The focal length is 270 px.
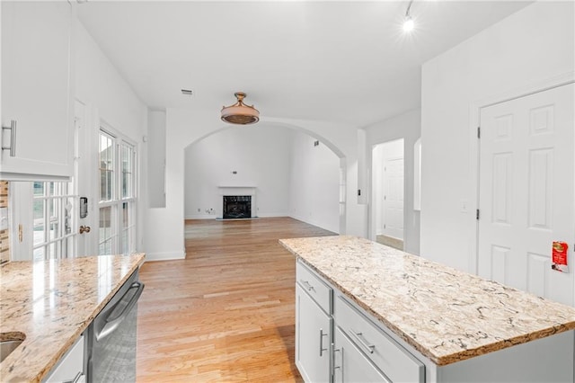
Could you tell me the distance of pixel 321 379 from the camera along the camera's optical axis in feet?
4.65

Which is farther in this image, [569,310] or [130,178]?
[130,178]

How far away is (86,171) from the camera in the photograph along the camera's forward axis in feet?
7.83

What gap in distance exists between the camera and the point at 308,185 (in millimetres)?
9438

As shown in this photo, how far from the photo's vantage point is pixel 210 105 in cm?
434

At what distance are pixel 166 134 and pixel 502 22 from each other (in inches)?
173

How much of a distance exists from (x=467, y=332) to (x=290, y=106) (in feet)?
13.4

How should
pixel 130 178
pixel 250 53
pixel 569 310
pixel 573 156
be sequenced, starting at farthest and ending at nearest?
pixel 130 178 > pixel 250 53 > pixel 573 156 > pixel 569 310

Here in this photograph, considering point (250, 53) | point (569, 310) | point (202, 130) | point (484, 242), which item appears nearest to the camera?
point (569, 310)

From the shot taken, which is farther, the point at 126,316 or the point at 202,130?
the point at 202,130

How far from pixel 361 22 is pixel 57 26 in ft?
6.35

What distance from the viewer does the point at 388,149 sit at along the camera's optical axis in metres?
6.80

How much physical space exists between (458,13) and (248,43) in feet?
5.49

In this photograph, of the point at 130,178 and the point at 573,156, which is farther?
the point at 130,178

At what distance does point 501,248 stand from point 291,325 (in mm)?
1848

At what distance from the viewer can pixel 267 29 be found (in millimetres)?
2205

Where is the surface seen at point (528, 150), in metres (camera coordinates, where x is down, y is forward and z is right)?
(-0.29, 1.92, 1.71)

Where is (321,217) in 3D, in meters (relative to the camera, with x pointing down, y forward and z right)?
(0.80, 8.44, 1.05)

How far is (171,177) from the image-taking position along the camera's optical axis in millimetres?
4539

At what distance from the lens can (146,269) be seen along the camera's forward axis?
13.3 ft

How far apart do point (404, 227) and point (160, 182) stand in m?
4.38

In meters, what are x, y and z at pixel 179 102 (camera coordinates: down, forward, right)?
(-1.37, 4.14, -1.66)

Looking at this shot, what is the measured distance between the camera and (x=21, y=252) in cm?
155
